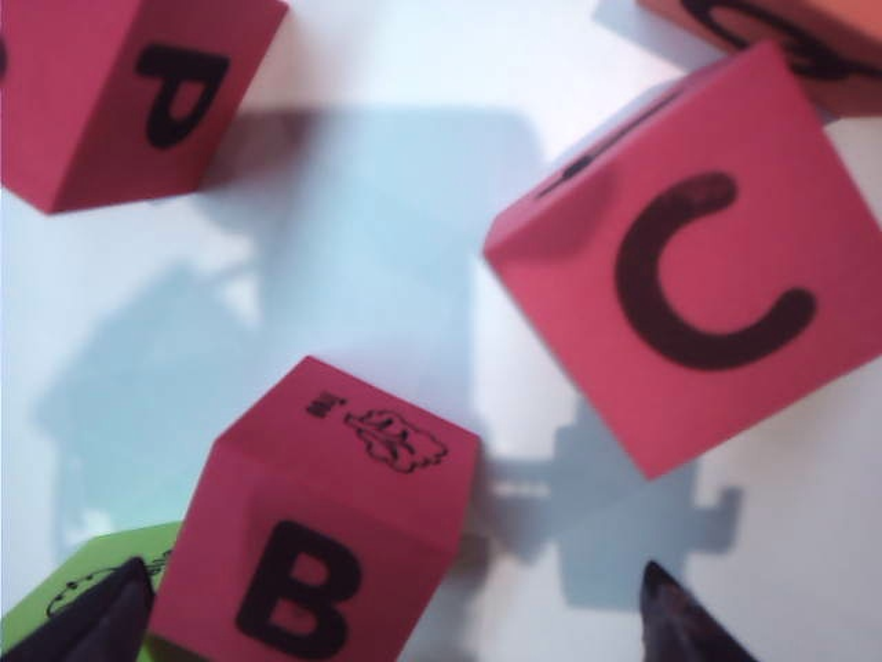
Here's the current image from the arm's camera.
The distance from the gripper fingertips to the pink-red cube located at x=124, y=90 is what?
The Euclidean distance from the gripper fingertips to the pink-red cube located at x=124, y=90 is 9.2 centimeters.

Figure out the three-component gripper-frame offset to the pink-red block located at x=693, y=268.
In gripper coordinates, the offset from the fingertips to the pink-red block located at x=693, y=268 is 4.6 centimeters right, 4.1 centimeters up and 2.4 centimeters forward.

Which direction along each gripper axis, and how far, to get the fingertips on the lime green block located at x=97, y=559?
The fingertips will meet the lime green block located at x=97, y=559 after a gripper-frame move of 9.0 centimeters left, 6.0 centimeters down and 5.7 centimeters forward.

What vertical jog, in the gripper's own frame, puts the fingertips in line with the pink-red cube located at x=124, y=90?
The up/down move of the end effector in its own frame that lines it up with the pink-red cube located at x=124, y=90 is 6.4 centimeters up.

